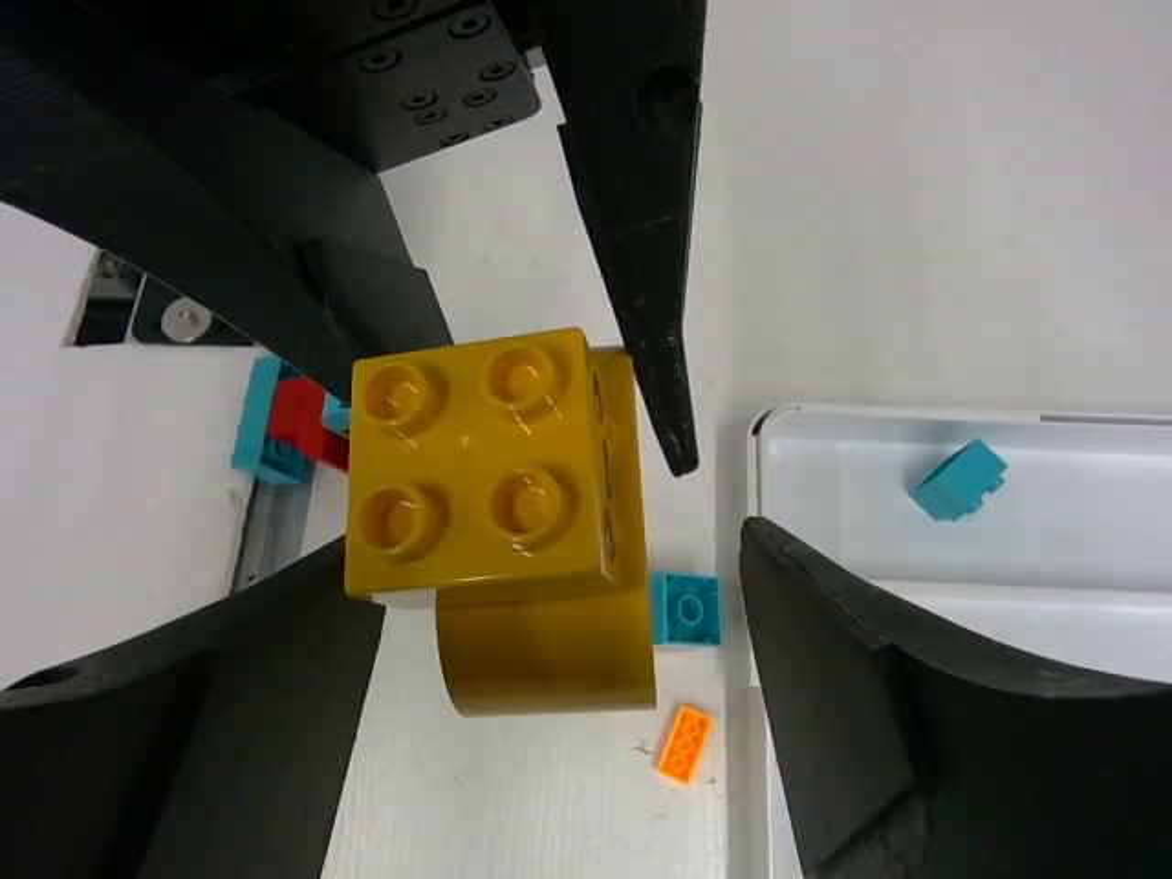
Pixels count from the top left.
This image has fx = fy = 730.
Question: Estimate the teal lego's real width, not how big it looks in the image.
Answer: roughly 26 mm

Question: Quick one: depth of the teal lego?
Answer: roughly 339 mm

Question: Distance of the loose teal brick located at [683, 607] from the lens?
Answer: roughly 328 mm

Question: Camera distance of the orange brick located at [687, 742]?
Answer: roughly 335 mm

